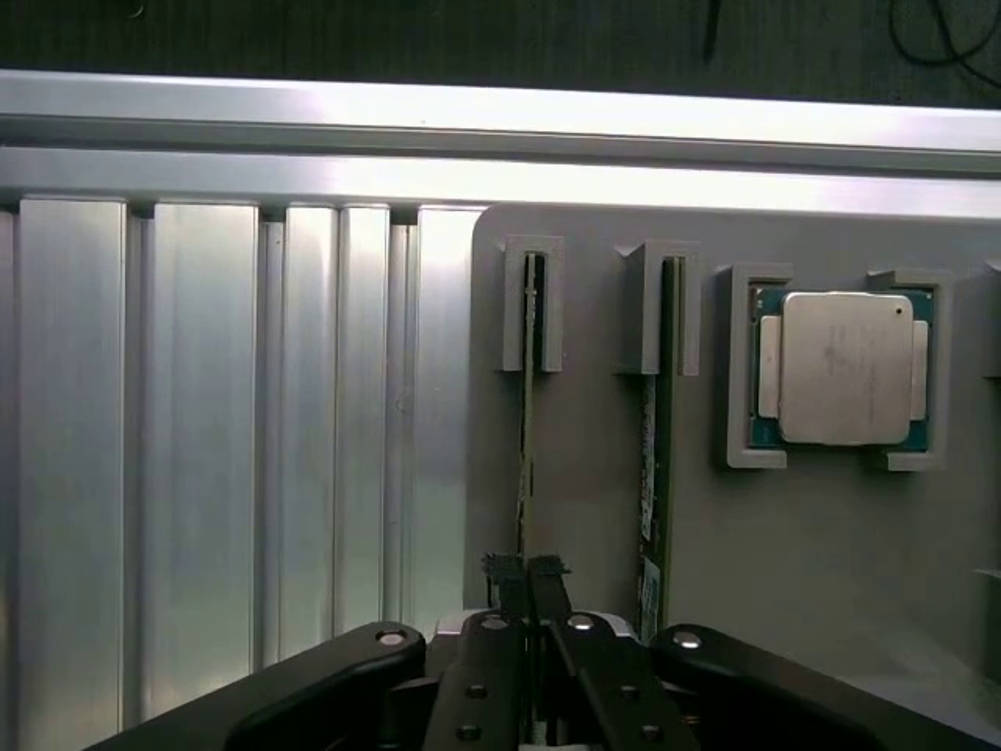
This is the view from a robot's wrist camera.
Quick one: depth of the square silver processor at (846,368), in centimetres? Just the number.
17.2
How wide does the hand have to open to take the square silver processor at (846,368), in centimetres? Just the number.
3.9
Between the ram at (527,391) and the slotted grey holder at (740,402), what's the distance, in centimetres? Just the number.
6.3
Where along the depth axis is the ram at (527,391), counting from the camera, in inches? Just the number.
6.3
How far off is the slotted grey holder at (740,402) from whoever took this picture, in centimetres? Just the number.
17.4
